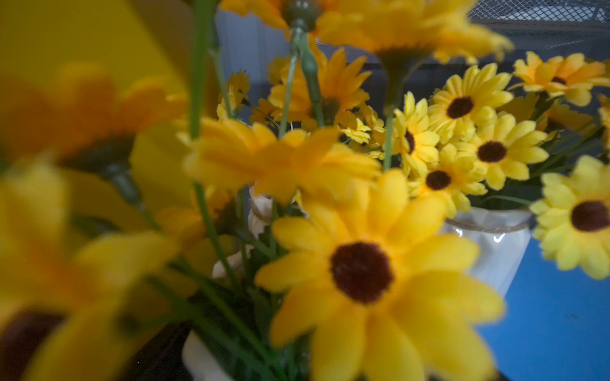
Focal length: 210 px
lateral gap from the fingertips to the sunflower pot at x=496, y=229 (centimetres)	right: 12.9
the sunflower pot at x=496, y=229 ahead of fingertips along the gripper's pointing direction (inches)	2.1
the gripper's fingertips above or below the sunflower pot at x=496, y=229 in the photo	below
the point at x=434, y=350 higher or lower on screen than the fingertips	lower
